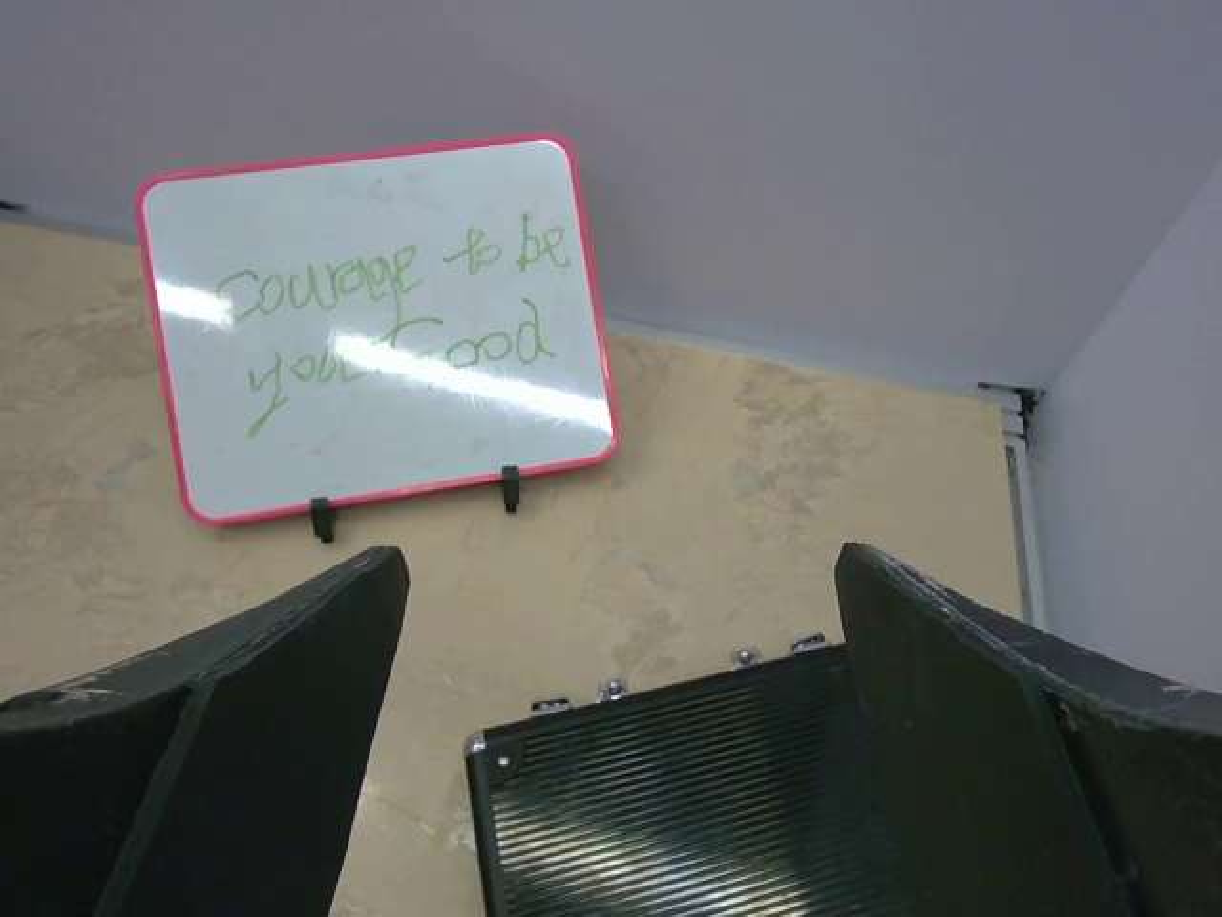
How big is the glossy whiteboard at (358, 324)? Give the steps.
Real size ≈ 34.6 cm
Edge pixels: (160, 355), (594, 288)
Size in the image = √((594 - 160)² + (355 - 288)²) = 439 px
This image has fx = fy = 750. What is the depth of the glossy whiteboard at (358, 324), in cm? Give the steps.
Distance from the camera = focal length · real size / size in the image = 750 · 34.6 / 439 = 59.1 cm
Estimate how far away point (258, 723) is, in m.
0.089
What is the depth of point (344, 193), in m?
0.601
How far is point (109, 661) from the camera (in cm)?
53.8
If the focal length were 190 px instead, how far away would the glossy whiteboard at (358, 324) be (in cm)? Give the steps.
Distance from the camera = focal length · real size / size in the image = 190 · 34.6 / 439 = 15.0 cm
